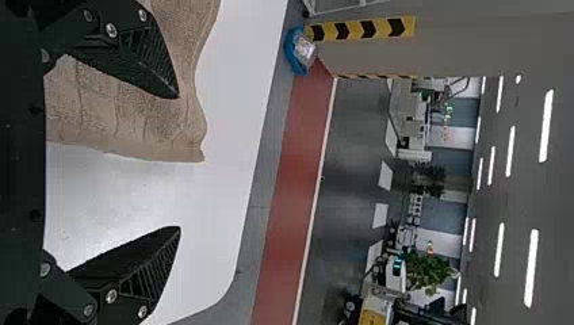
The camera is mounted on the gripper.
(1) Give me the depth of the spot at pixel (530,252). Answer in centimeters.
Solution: Roughly 491.6 cm from the viewpoint.
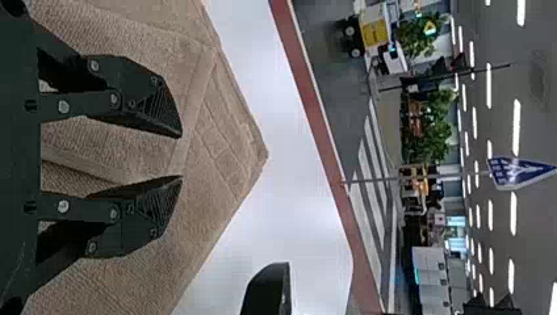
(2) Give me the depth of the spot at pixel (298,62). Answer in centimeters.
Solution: Roughly 280.7 cm from the viewpoint.
